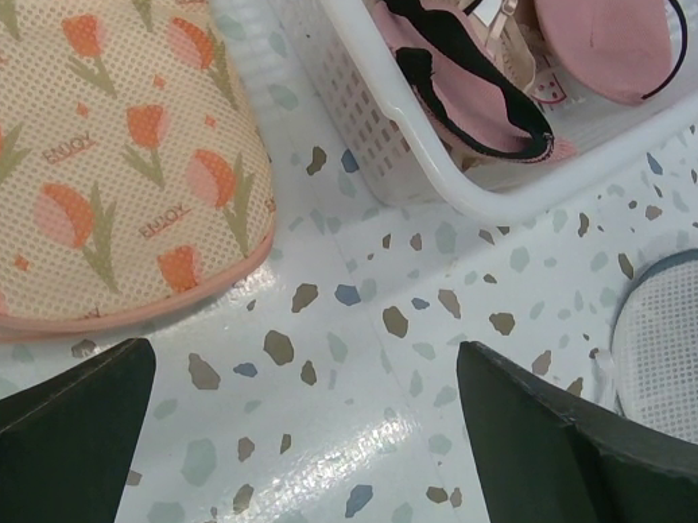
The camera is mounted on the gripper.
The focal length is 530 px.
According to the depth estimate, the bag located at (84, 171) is 227mm from the camera.
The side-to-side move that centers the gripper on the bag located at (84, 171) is 99mm to the left.
